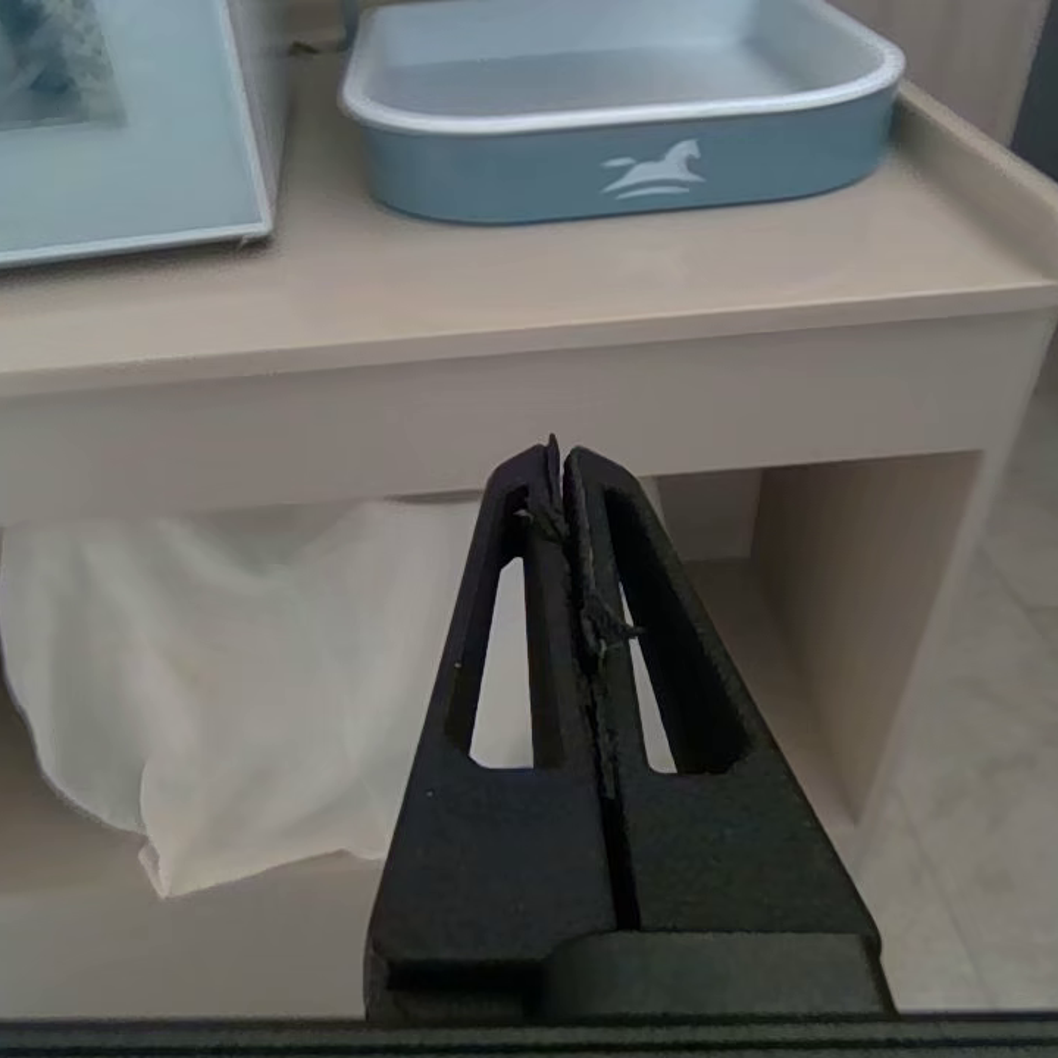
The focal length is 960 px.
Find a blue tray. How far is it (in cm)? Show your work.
Position in the image: (625, 141)
Opposite edges: (346, 113), (894, 113)
Size in pixels = 894 - 346 = 548 px
True size ≈ 31.9 cm
Depth = focal length · true size / size in pixels = 960 · 31.9 / 548 = 55.9 cm
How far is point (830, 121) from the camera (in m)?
0.532
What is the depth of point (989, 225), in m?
0.508
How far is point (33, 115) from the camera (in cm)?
48.2
